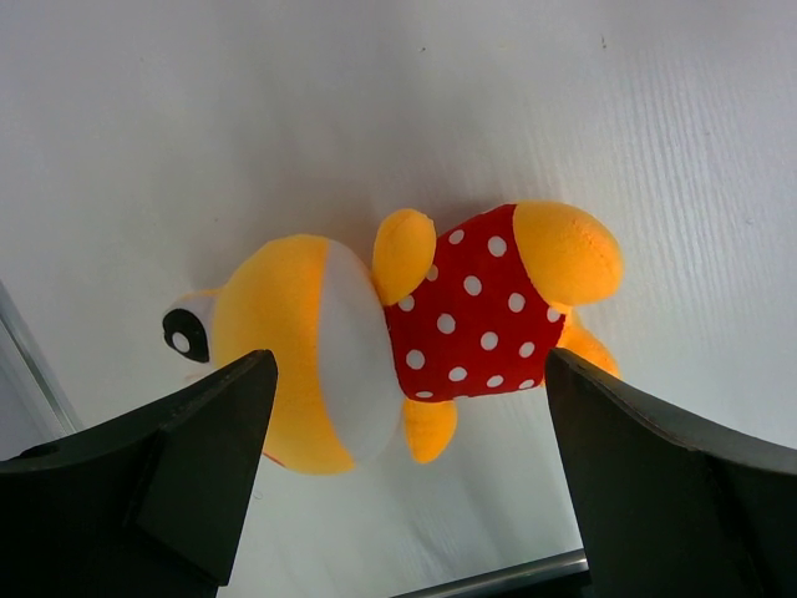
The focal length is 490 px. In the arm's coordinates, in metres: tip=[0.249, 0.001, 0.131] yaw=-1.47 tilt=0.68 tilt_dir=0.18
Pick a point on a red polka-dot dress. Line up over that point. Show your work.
Red polka-dot dress: pixel (475, 333)
Where the gripper would land: (417, 322)
Offset right in the image ≈ 0.023 m
Offset up in the image ≈ -0.004 m
Image right, in the arm's axes = (cos(yaw), sin(yaw)) = (cos(-1.47), sin(-1.47)) = (0.101, -0.995)
Image up, in the arm's axes = (-sin(yaw), cos(yaw)) = (0.995, 0.101)
Move = offset right * image right + offset up * image up = 0.023 * (0.101, -0.995) + (-0.004) * (0.995, 0.101) = (-0.002, -0.023) m
Goal = tip + move = (0.249, 0.001) + (-0.002, -0.023) = (0.247, -0.022) m
Distance to move = sqrt((-0.002)^2 + (-0.023)^2) = 0.023 m
Lined up already (within 0.02 m)? 0.023 >= 0.02, so no
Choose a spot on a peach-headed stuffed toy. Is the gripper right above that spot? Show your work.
Peach-headed stuffed toy: pixel (455, 317)
Where the gripper would land: (417, 322)
Offset right in the image ≈ 0.015 m
Offset up in the image ≈ 0.002 m
Image right, in the arm's axes = (cos(yaw), sin(yaw)) = (cos(-1.47), sin(-1.47)) = (0.101, -0.995)
Image up, in the arm's axes = (-sin(yaw), cos(yaw)) = (0.995, 0.101)
Move = offset right * image right + offset up * image up = 0.015 * (0.101, -0.995) + 0.002 * (0.995, 0.101) = (0.004, -0.015) m
Goal = tip + move = (0.249, 0.001) + (0.004, -0.015) = (0.253, -0.014) m
Distance to move = sqrt(0.004^2 + (-0.015)^2) = 0.016 m
Lined up (within 0.02 m)? 0.016 < 0.02, so yes
